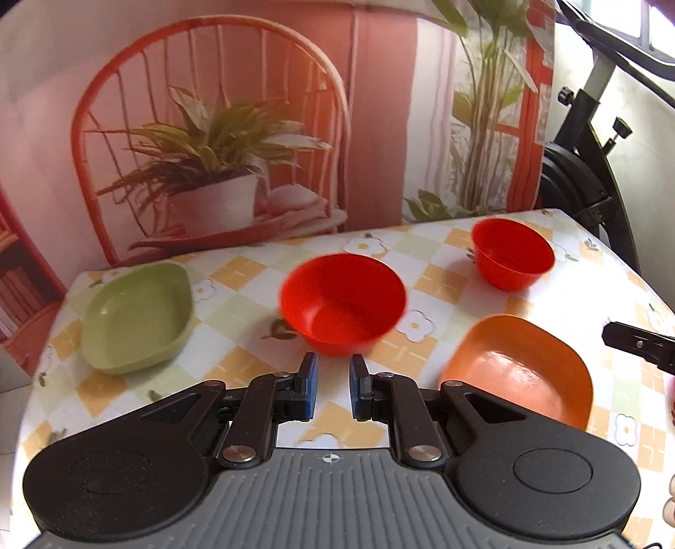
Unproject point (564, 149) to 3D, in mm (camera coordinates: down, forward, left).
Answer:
(-359, 605, -615)

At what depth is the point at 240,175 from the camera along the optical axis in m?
0.448

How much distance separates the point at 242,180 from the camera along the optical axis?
1.495 feet

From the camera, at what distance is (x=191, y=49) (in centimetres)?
27.8

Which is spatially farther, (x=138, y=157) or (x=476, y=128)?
(x=476, y=128)

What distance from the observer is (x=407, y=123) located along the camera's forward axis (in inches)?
18.76

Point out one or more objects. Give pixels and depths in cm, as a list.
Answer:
- square pale green plastic plate (135, 317): 33.1 cm
- square orange plastic plate (519, 372): 26.4 cm
- larger round red plastic bowl (342, 302): 34.2 cm
- smaller-looking red plastic bowl (511, 260): 39.4 cm

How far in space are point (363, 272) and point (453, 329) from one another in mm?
115

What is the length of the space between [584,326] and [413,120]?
1.368 ft

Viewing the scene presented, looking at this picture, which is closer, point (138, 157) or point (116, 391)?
point (116, 391)

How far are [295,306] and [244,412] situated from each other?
231 mm

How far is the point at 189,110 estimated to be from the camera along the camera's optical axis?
0.339 meters

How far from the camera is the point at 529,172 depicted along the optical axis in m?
0.607

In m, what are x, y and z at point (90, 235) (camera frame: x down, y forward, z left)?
(-0.080, 0.390, 0.383)

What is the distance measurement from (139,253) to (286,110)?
332 millimetres

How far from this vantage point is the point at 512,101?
48.6cm

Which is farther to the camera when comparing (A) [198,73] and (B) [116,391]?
(A) [198,73]

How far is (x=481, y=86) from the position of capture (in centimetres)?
45.3
